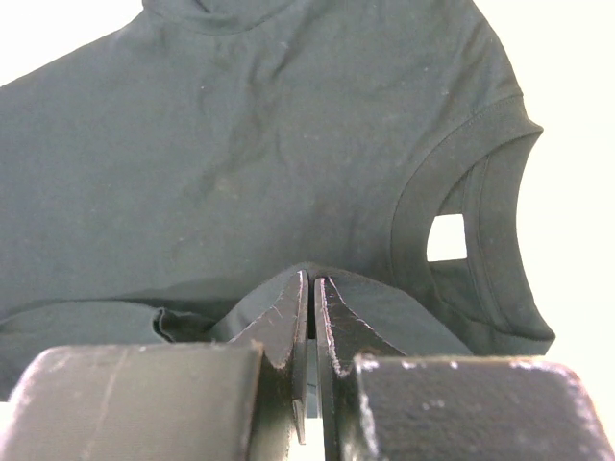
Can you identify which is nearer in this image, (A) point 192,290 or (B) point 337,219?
(B) point 337,219

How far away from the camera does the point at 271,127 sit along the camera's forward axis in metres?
0.298

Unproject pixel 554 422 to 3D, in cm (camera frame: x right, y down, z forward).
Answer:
(1.9, 1.5, 3.0)

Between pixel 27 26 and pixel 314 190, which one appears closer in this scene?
pixel 314 190

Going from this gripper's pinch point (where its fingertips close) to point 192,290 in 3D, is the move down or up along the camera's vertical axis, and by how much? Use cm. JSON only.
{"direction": "down", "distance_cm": 3.2}

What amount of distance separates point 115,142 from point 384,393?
39.4 centimetres

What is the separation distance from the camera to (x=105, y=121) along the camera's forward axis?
35.9 cm

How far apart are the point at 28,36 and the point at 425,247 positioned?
1.452ft

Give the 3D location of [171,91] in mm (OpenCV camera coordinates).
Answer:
(-125, -126, 328)

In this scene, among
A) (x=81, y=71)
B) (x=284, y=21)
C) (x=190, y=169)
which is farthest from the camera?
(x=81, y=71)

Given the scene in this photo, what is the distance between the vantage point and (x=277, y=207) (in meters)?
0.307

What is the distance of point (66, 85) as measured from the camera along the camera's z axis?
0.371 metres

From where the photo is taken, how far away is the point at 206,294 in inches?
13.55

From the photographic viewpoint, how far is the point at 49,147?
1.284ft

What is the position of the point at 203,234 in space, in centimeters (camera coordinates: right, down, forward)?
(-10.0, -0.1, 33.6)

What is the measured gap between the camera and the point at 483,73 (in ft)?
0.790

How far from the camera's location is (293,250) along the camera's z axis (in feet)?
1.006

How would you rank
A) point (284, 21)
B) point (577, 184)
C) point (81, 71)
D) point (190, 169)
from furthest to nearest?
point (81, 71), point (190, 169), point (284, 21), point (577, 184)

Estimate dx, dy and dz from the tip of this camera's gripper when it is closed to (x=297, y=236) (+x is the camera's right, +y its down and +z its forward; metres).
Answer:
(-0.013, -0.018, 0.154)

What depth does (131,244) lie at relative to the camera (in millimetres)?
369

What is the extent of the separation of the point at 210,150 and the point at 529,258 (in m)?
0.257

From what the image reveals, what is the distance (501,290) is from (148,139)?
0.318 m

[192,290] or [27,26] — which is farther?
[27,26]

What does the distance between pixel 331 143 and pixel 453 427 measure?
0.267m

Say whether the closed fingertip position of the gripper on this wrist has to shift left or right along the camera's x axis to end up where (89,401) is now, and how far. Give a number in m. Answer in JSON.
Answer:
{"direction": "left", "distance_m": 0.017}

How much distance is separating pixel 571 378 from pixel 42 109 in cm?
49.0

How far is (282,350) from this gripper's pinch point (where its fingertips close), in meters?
0.073
